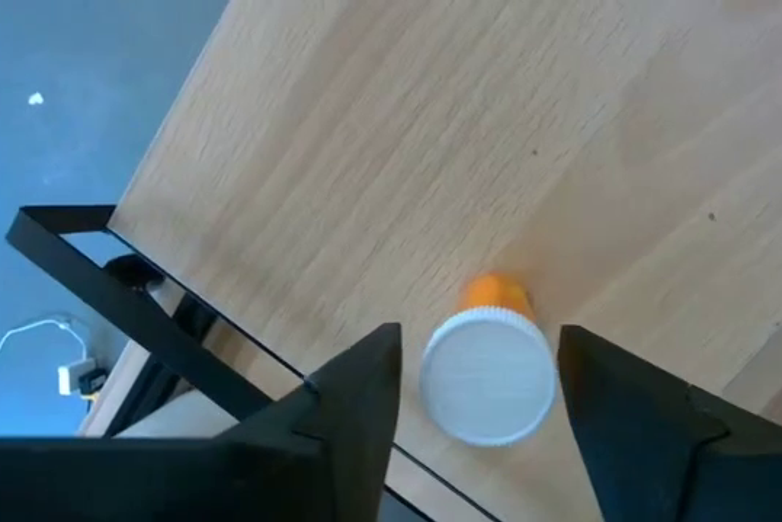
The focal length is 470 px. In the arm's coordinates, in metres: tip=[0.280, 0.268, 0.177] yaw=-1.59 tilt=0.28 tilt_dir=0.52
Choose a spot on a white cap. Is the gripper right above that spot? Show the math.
White cap: pixel (486, 368)
Where the gripper would land: (490, 348)
Error right in the image ~ 0.001 m
Error up in the image ~ 0.002 m
Image right, in the arm's axes = (cos(yaw), sin(yaw)) = (cos(-1.59), sin(-1.59)) = (-0.019, -1.000)
Image up, in the arm's axes = (-sin(yaw), cos(yaw)) = (1.000, -0.019)
Move = error right * image right + error up * image up = 0.001 * (-0.019, -1.000) + 0.002 * (1.000, -0.019) = (0.002, -0.001) m
New position = tip + move = (0.280, 0.268) + (0.002, -0.001) = (0.282, 0.267) m
Distance to move = sqrt(0.002**2 + (-0.001)**2) = 0.002 m
Lined up (within 0.02 m)? 0.002 < 0.02, so yes
